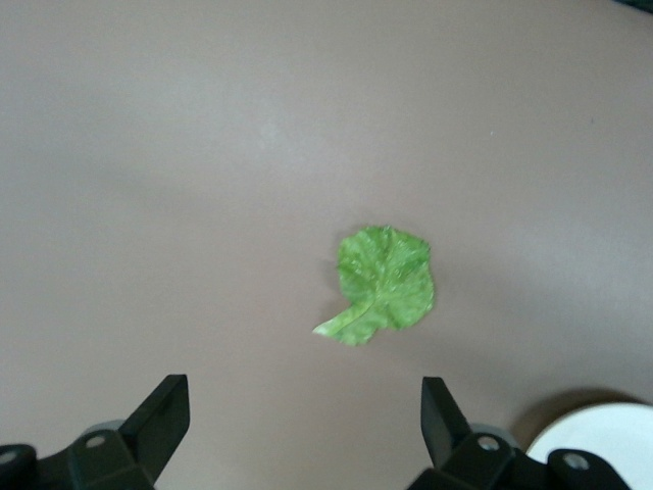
How far apart are the point at (554, 476) and the point at (57, 195) in real space, point to point?
Approximately 0.612 metres.
Between the point at (554, 476) and the point at (163, 390), which is further from where the shot was taken?
My answer is the point at (163, 390).
Measure how far the point at (634, 349) and the point at (628, 348) are from each other.
It's about 0.007 metres.
Figure out whether the point at (57, 195) or the point at (172, 389) is nearer the camera.
That would be the point at (172, 389).
Estimate depth: the point at (634, 349).
The camera is 0.455 metres from the point at (634, 349).
From the camera, how far is the point at (628, 348)?
Somewhere near 0.456 metres.
